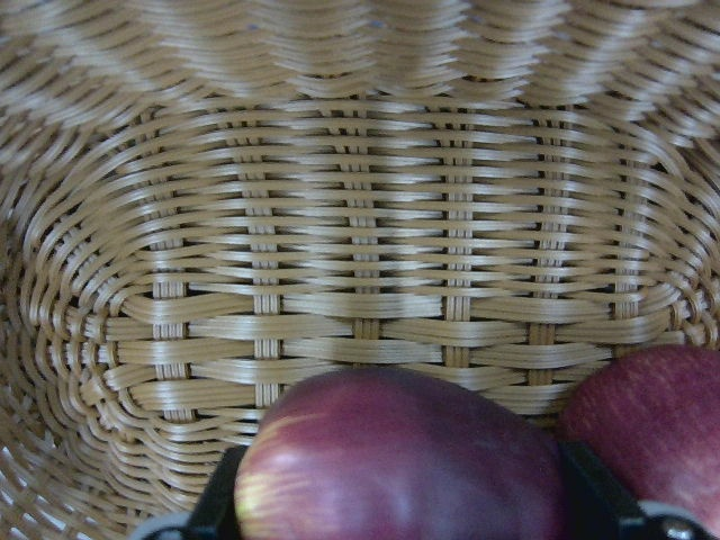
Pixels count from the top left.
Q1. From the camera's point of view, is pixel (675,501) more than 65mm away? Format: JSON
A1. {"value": true}

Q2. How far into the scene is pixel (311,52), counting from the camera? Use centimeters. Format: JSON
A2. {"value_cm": 14.6}

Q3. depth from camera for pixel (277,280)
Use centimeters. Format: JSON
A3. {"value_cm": 17.7}

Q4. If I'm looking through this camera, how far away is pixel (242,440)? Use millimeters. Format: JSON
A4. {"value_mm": 191}

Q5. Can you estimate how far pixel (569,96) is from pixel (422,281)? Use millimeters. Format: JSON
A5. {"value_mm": 75}

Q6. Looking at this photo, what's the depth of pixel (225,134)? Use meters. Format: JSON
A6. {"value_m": 0.165}

